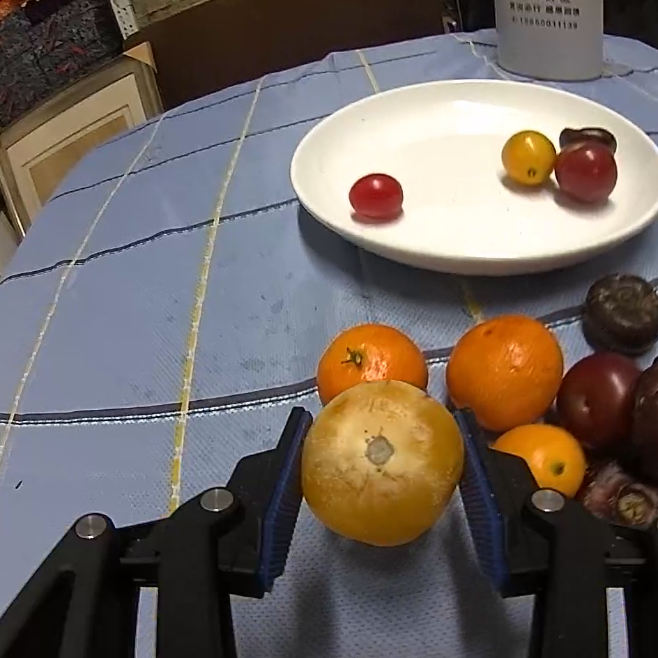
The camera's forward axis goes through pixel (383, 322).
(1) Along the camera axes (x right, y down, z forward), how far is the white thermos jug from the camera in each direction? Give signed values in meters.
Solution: (0.190, -0.324, 0.372)
